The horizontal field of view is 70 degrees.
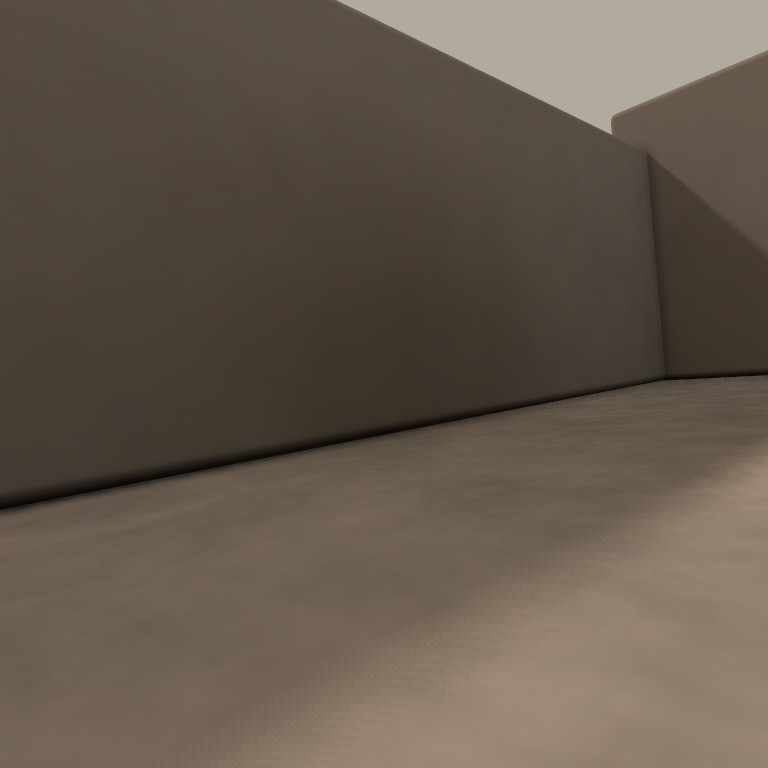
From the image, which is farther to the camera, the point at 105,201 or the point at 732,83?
the point at 732,83

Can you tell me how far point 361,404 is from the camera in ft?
3.98

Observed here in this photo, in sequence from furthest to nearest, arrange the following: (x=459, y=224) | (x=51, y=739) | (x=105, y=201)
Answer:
1. (x=459, y=224)
2. (x=105, y=201)
3. (x=51, y=739)

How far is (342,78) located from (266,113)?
0.800 ft

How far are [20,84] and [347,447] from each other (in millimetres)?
799

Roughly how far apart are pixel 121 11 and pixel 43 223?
39.6cm

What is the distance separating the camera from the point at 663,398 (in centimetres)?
155.3

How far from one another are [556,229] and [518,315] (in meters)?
0.39

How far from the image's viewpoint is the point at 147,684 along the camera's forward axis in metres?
0.28

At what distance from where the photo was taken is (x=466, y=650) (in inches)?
10.97

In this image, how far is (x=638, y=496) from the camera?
21.28 inches

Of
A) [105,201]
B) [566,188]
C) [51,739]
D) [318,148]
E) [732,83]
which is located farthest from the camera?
[732,83]

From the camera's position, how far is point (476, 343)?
1.50 meters

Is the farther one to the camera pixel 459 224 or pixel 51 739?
pixel 459 224

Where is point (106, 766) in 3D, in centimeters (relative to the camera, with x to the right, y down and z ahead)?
(-10.9, 15.1, 21.6)

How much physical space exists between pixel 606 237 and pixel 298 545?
1.94m

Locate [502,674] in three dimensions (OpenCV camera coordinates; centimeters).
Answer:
(5.5, 13.5, 25.4)

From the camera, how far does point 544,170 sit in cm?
177.8

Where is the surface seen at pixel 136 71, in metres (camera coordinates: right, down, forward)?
(-0.416, -0.525, 0.921)

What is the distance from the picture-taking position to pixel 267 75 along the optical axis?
3.585 ft

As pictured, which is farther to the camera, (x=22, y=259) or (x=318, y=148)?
(x=318, y=148)

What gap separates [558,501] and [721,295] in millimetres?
2054

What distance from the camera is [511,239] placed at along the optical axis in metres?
1.63
